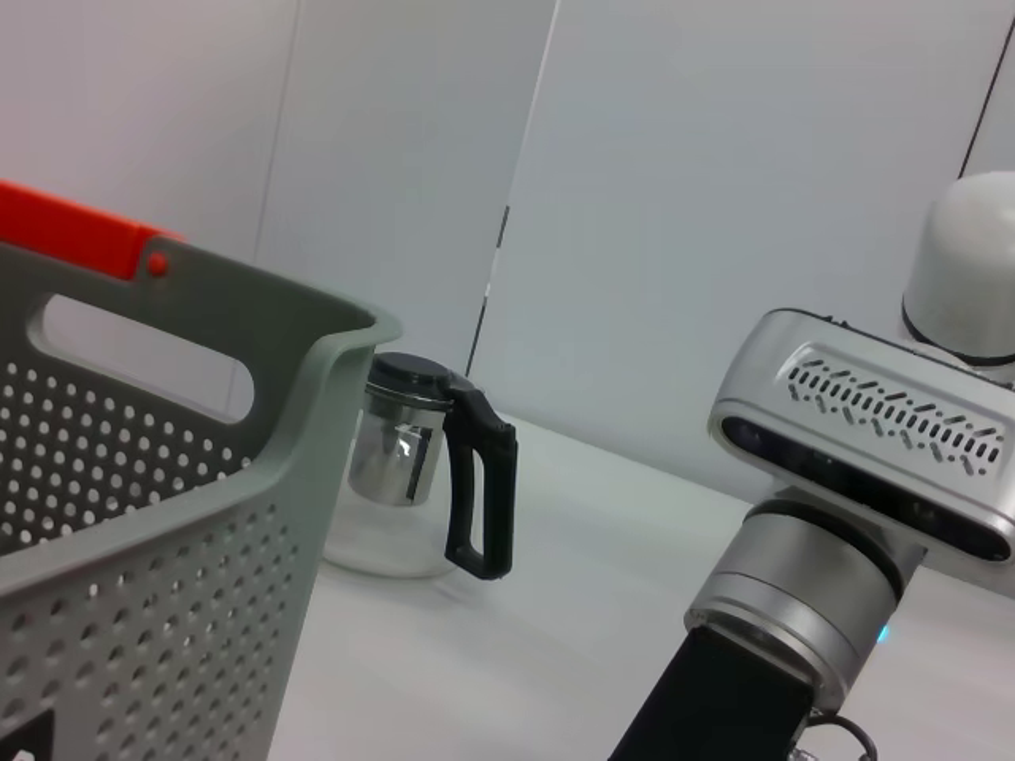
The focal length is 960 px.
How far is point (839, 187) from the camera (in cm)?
85.6
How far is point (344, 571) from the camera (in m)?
0.57
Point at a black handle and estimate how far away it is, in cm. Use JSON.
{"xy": [473, 428], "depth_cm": 54.2}
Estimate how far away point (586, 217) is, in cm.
93.9
